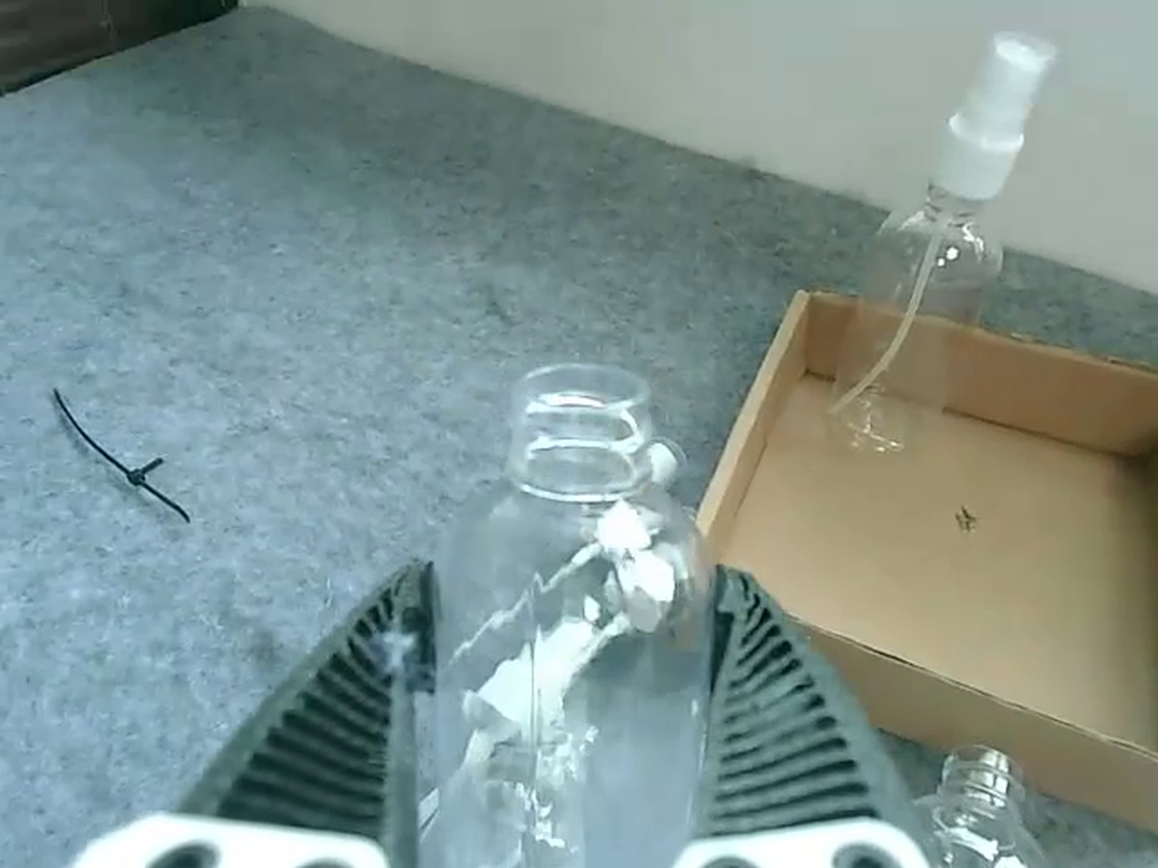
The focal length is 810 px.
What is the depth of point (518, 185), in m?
0.466
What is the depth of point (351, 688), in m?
0.096
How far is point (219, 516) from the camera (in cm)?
30.3
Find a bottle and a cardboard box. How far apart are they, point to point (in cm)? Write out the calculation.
Bottle: pixel (930, 266), depth ≈ 27.0 cm
Cardboard box: pixel (999, 628), depth ≈ 26.7 cm
Gap in the image plane ≈ 12.0 cm
Depth gap = 27.0 − 26.7 = 0.3 cm
Distance = √(gap in the image plane² + depth gap²) = √(12.0² + 0.3²) = 12.0 cm
